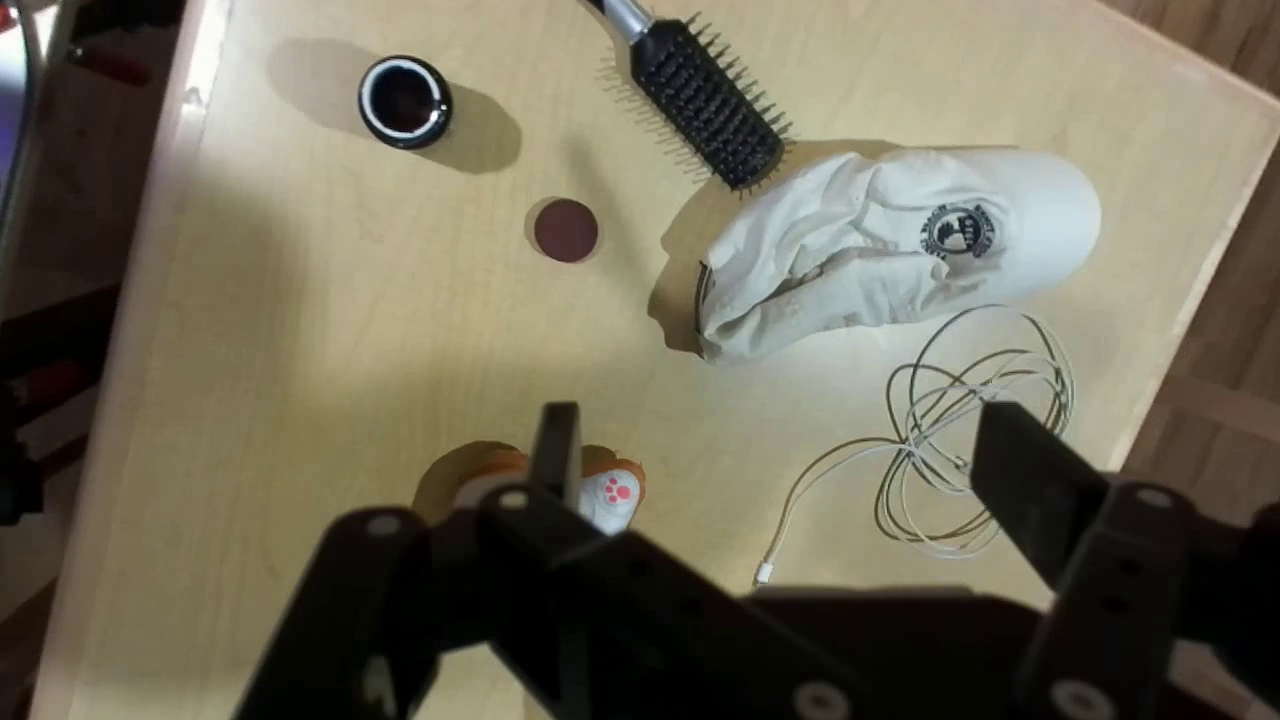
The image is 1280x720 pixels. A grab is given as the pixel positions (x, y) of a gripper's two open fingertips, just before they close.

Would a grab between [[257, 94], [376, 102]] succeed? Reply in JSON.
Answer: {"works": false, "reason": "finger_hits_object"}

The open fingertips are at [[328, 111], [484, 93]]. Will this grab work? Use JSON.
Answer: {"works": true}

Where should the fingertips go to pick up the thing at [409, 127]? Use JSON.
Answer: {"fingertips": [[354, 139], [462, 72]]}

